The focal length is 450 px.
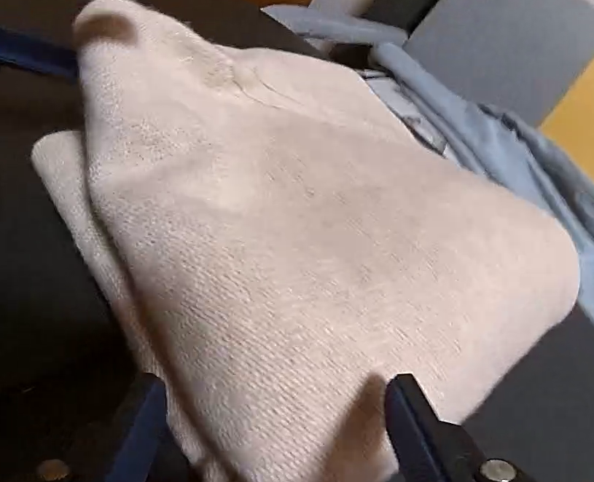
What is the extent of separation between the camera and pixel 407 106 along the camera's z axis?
787mm

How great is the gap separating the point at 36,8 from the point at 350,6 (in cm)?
129.5

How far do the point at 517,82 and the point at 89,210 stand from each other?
3.168ft

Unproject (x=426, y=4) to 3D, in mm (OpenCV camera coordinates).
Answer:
(344, -622, 1033)

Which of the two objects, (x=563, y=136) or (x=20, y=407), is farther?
(x=563, y=136)

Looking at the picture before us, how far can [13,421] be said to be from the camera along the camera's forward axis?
126 mm

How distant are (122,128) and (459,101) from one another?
0.789 meters

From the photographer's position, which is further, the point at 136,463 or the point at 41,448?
the point at 41,448

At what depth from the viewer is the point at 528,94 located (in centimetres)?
86.0

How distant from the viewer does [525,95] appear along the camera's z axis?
2.837 ft

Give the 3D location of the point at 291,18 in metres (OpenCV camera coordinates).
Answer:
(-0.005, -0.392, 0.725)

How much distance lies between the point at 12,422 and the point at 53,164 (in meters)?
0.130

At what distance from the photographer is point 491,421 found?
0.778 ft

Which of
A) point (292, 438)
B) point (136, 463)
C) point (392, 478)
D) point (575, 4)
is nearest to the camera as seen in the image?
point (136, 463)

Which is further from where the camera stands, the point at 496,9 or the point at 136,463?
the point at 496,9

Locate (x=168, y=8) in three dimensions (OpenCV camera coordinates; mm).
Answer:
(-145, -274, 460)

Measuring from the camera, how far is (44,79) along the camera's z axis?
262mm

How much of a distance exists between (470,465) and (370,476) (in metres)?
0.053

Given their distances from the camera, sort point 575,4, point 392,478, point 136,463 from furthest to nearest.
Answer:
point 575,4 → point 392,478 → point 136,463

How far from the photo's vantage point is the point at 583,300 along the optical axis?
1.967ft

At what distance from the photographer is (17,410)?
0.423 feet

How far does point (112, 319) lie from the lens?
16.9 centimetres

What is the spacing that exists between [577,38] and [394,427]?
104.6 centimetres
